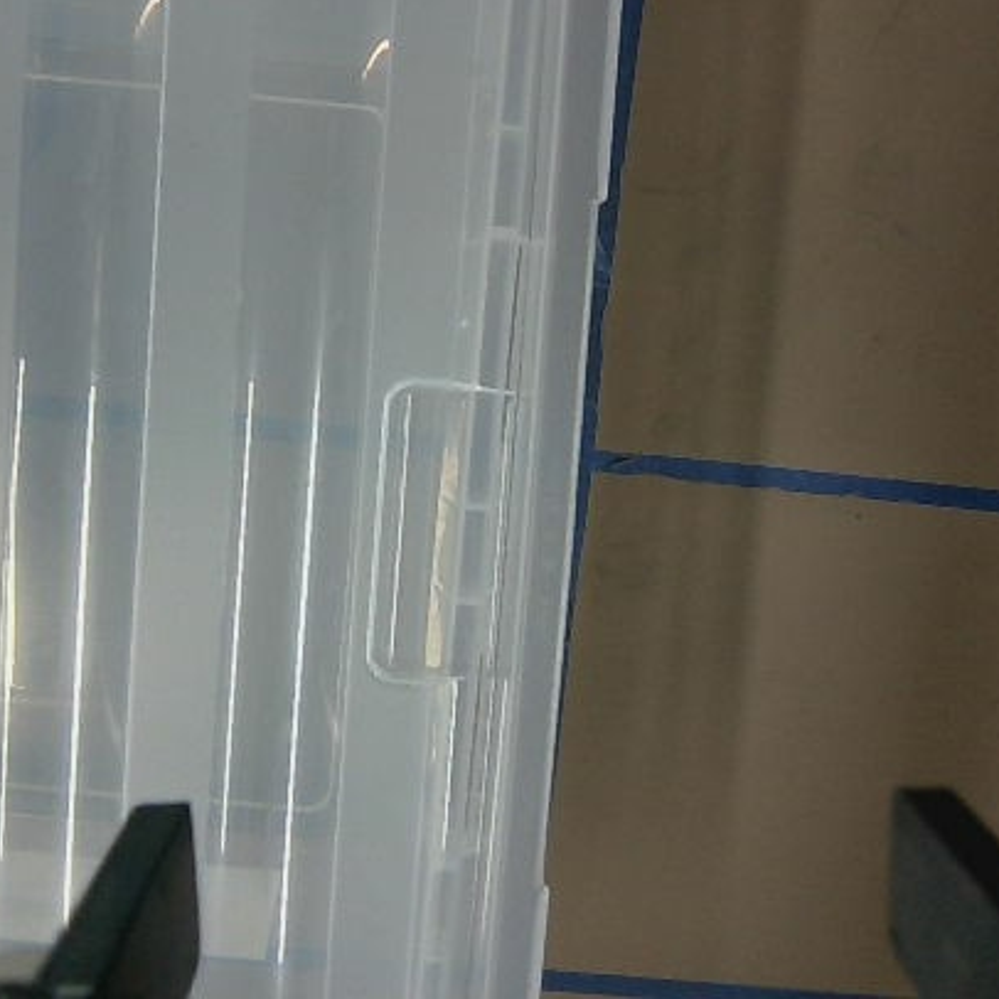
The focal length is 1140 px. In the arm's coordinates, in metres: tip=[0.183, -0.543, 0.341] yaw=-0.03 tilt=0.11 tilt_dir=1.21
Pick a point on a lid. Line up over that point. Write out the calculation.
Lid: at (131, 175)
Where the gripper would land: (454, 533)
Offset right in the image ~ -0.133 m
Offset up in the image ~ 0.154 m
Image right, in the arm's axes = (cos(yaw), sin(yaw)) = (cos(-0.03), sin(-0.03)) = (1.000, -0.030)
Image up, in the arm's axes = (-sin(yaw), cos(yaw)) = (0.030, 1.000)
Move = offset right * image right + offset up * image up = -0.133 * (1.000, -0.030) + 0.154 * (0.030, 1.000) = (-0.128, 0.158) m
Goal = tip + move = (0.183, -0.543) + (-0.128, 0.158) = (0.055, -0.385) m
Distance to move = sqrt((-0.128)**2 + 0.158**2) = 0.203 m
Lined up already (within 0.02 m)? 0.203 >= 0.02, so no
